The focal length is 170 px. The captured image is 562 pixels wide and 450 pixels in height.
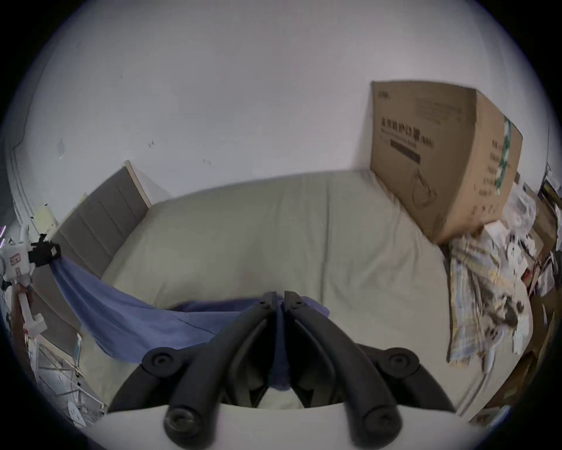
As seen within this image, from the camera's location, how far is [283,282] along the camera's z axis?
414 mm

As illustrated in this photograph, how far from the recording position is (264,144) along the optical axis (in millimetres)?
791

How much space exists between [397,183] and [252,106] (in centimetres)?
75.3

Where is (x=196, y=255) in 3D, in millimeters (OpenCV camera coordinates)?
(-297, 106, 530)

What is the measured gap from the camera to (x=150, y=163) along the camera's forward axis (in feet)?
2.61

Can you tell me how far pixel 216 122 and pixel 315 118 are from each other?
1.630 feet

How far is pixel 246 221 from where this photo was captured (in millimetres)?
628

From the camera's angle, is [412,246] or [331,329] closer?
[331,329]

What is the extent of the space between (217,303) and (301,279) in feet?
0.74

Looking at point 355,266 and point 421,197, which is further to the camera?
point 421,197

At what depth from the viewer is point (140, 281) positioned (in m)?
0.46

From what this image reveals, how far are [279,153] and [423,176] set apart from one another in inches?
26.68

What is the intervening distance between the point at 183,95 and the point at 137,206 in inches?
29.72

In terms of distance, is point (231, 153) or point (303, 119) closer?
point (303, 119)

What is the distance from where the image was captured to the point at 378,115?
1.998 ft

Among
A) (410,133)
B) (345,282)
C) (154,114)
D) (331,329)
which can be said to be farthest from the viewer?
(154,114)

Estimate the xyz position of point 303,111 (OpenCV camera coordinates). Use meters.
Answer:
(0.111, -0.550, 0.678)

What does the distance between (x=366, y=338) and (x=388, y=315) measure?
3.06 inches

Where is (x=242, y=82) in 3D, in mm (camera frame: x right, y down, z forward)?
(-179, -662, 573)

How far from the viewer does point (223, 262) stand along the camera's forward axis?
1.617ft

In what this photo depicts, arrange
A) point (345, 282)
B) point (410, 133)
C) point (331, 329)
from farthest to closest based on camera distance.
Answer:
point (410, 133) > point (345, 282) > point (331, 329)

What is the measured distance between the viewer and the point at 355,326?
298 mm

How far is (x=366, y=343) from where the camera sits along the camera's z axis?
0.864ft
